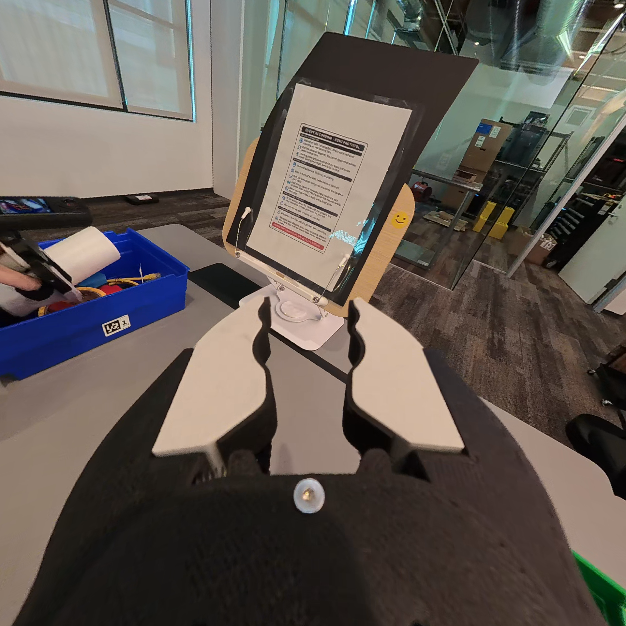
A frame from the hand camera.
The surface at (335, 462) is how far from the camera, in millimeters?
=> 387 mm
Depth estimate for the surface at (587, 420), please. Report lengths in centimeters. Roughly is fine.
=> 147 cm
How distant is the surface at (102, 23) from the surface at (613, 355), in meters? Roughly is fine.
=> 4.85 m
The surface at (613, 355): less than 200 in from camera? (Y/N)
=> Y
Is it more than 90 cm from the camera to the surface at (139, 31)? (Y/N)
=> Y
